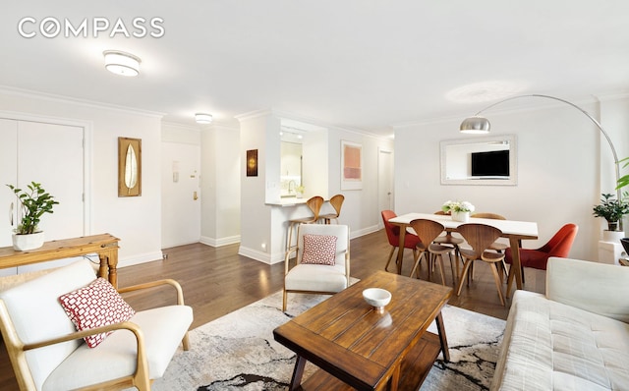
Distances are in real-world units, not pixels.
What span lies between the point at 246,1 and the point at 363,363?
2216 mm

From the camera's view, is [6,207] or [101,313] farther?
[6,207]

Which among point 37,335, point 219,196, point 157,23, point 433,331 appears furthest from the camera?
point 219,196

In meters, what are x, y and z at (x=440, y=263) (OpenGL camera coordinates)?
(1.52, -0.82, -3.28)

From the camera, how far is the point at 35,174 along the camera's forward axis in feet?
11.8

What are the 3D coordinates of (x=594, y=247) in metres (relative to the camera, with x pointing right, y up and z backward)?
(4.00, -0.74, -3.90)

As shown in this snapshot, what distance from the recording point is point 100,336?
1564 millimetres

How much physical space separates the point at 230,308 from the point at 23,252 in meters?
1.81

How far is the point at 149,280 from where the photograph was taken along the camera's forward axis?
368 cm

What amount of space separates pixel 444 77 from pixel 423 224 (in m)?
1.71

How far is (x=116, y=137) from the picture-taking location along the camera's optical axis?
424cm

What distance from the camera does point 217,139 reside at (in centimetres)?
563

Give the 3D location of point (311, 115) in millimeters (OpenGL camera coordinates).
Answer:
(-61, 1430, -4871)

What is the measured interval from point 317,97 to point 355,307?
2.92 meters

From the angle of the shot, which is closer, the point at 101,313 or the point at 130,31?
the point at 101,313

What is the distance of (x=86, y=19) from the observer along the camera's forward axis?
6.42 feet

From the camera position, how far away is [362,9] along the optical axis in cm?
184

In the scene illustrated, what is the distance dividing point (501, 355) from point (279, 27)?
267 cm

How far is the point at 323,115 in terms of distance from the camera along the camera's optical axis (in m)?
4.88

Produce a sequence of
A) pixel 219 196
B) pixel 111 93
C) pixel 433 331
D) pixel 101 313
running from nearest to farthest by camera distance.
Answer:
pixel 101 313, pixel 433 331, pixel 111 93, pixel 219 196

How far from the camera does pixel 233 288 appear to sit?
3.38 m

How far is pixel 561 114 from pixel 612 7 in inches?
112

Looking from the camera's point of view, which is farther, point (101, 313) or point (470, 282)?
point (470, 282)
